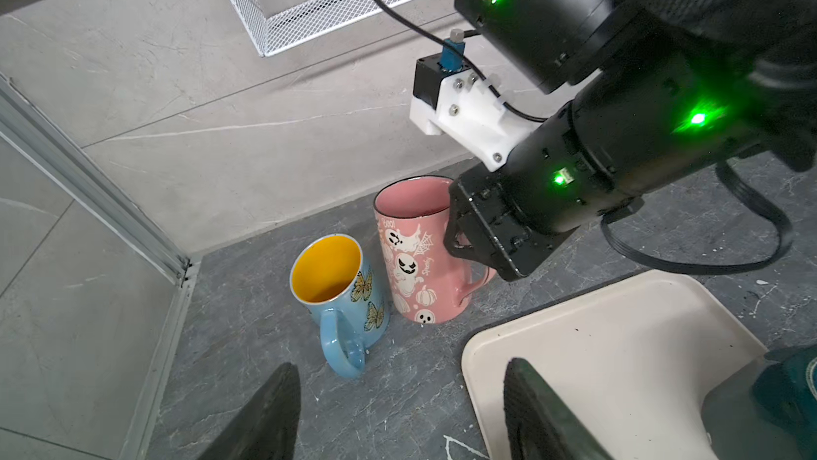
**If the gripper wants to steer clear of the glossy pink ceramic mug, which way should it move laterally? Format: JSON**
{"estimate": "left"}

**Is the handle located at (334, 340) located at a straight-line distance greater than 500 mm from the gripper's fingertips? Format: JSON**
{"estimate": false}

